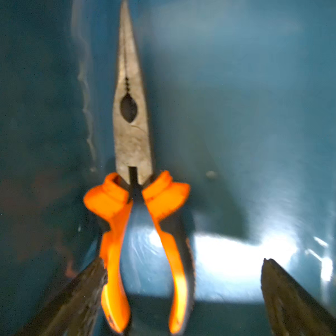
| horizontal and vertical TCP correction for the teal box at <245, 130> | 3.4 centimeters to the right, then 5.7 centimeters up. |
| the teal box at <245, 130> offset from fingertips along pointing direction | 3.2 centimeters. |
